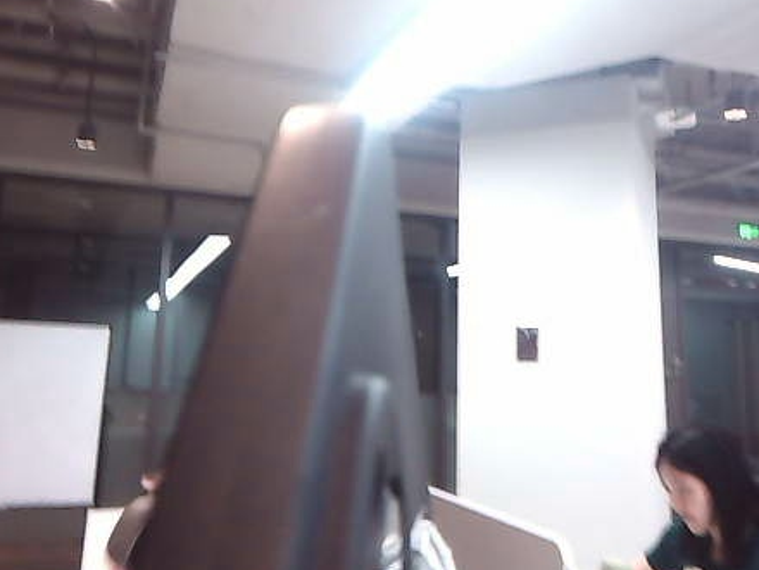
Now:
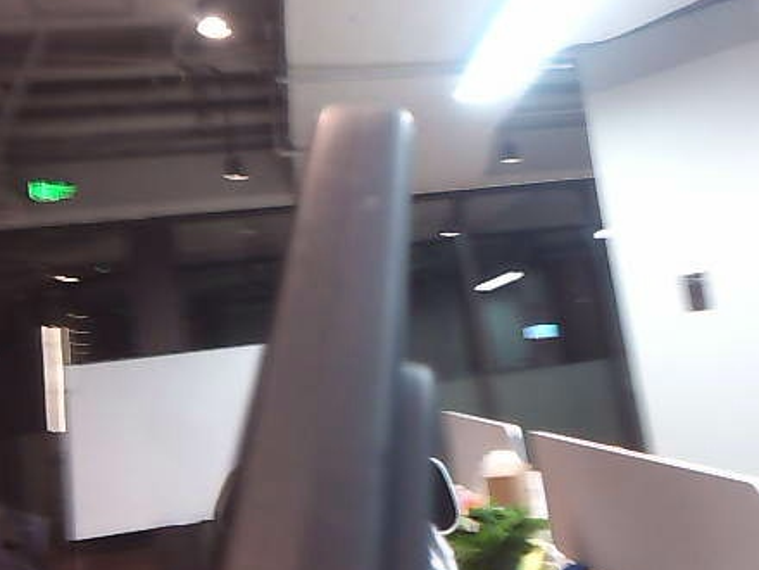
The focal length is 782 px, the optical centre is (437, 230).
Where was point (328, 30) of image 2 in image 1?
[219, 16]
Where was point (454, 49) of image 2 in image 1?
[345, 64]
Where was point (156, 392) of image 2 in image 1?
out of view
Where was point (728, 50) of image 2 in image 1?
[597, 124]
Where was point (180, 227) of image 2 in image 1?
[13, 184]
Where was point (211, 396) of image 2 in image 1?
[13, 372]
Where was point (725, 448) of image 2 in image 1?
[529, 495]
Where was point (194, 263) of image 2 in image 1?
[21, 226]
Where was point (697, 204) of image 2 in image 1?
[545, 261]
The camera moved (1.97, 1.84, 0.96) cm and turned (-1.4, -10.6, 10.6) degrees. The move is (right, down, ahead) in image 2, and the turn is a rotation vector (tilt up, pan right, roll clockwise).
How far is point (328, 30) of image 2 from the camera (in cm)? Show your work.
Same point in image 1: (219, 16)
Lens distortion: small
With the camera's turn undone = (219, 16) rotated by (1.4, 10.6, -10.6) degrees = (331, 33)
Disparity in x = 331 - 328 = 3 px, too small to triangulate
Estimated depth ≈ 367.2 cm
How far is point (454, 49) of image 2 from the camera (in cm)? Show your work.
Same point in image 1: (345, 64)
Lens distortion: small
With the camera's turn undone = (345, 64) rotated by (1.4, 10.6, -10.6) degrees = (459, 52)
Disparity in x = 459 - 454 = 5 px, too small to triangulate
Estimated depth ≈ 403.4 cm
